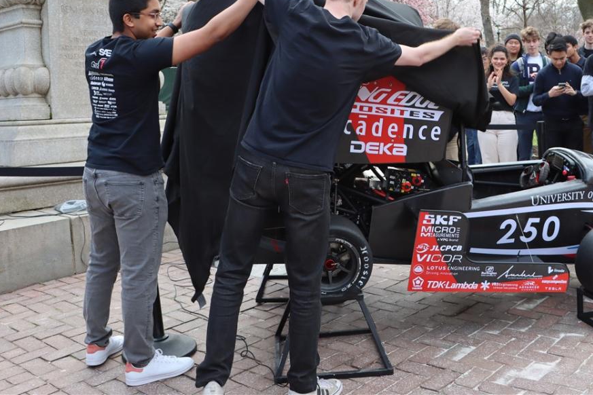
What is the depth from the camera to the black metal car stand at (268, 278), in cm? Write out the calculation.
Edge pixels: (271, 264), (271, 303)
Physical size across the line of sight ≈ 30.2 cm
Apparent size = 303 − 264 = 39 px
Focal length ≈ 590 px
Distance = focal length × physical size ÷ apparent size = 590 × 30.2 ÷ 39 = 456.9 cm
